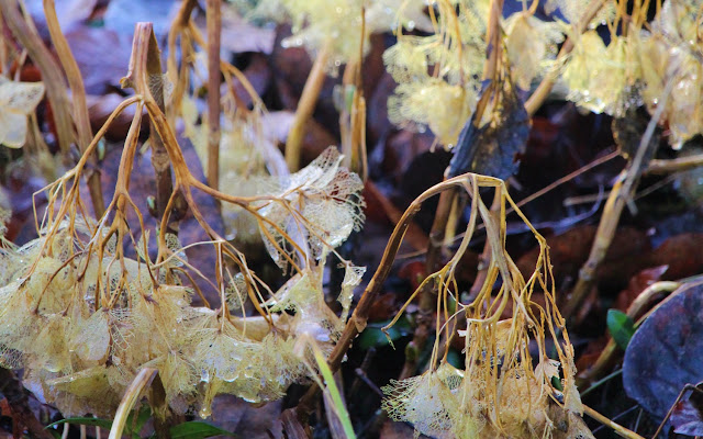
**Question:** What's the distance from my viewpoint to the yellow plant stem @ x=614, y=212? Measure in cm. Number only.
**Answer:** 61.2

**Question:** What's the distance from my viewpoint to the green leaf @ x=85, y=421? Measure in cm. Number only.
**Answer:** 49.2

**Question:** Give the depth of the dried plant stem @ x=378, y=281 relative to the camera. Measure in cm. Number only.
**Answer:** 46.5

